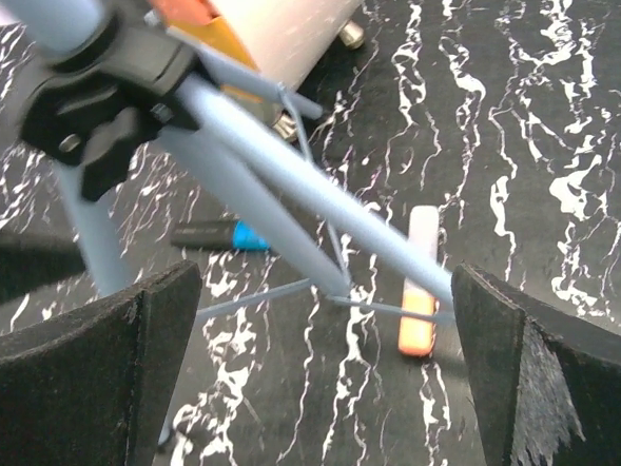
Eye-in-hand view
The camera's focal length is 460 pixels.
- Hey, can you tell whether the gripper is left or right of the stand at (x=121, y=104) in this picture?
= right
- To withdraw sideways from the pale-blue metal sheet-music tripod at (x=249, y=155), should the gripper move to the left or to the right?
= right
